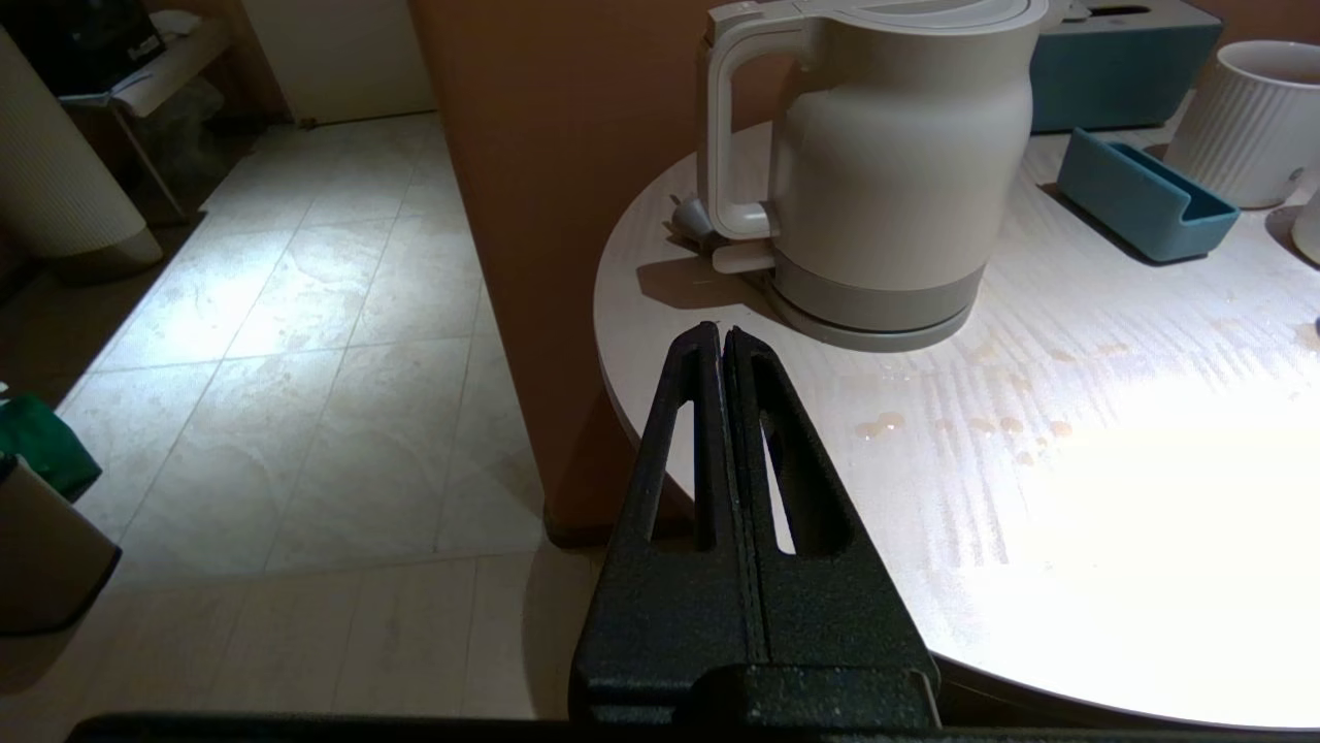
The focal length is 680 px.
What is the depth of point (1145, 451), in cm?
33.5
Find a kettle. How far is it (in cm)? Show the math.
Location: (888, 164)
Edge pixels: (700, 126), (1009, 186)
Size in the image = √((1009 - 700)² + (186 - 126)²) = 315 px
Physical size ≈ 16.3 cm
Distance = focal length · physical size / size in the image = 680 · 16.3 / 315 = 35.2 cm
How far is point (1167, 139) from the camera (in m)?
0.522
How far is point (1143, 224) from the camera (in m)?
0.428
